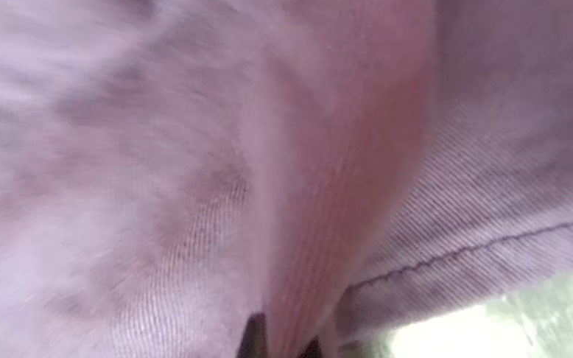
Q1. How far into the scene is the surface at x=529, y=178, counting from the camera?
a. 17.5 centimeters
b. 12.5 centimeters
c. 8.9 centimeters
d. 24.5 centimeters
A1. b.

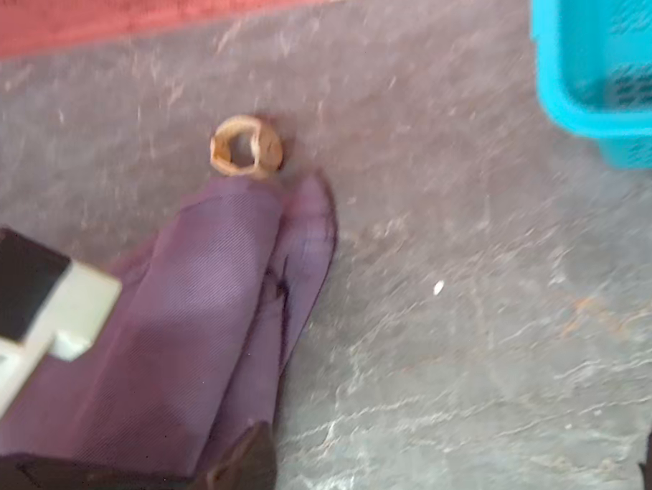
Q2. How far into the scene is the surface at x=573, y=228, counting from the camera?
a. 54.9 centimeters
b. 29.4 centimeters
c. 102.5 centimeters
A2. b.

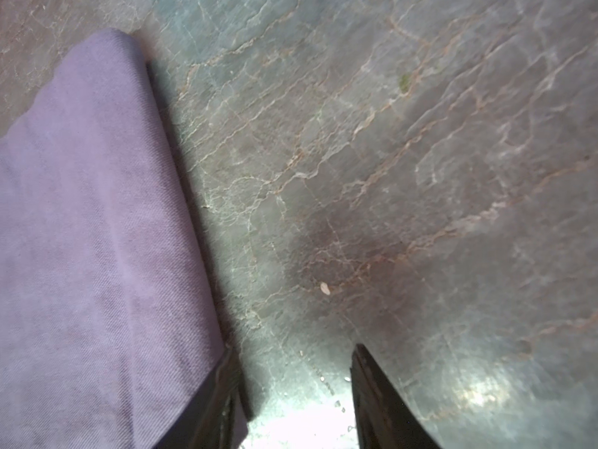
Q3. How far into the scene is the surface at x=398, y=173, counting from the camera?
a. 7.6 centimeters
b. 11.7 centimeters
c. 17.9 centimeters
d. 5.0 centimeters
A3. b.

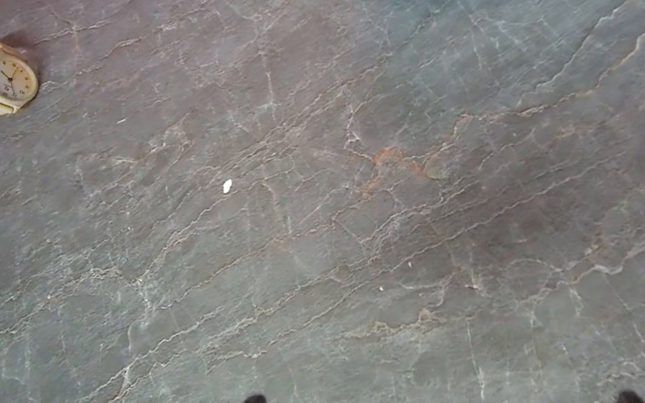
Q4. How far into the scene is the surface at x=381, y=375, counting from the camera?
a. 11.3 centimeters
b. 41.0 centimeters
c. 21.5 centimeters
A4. c.

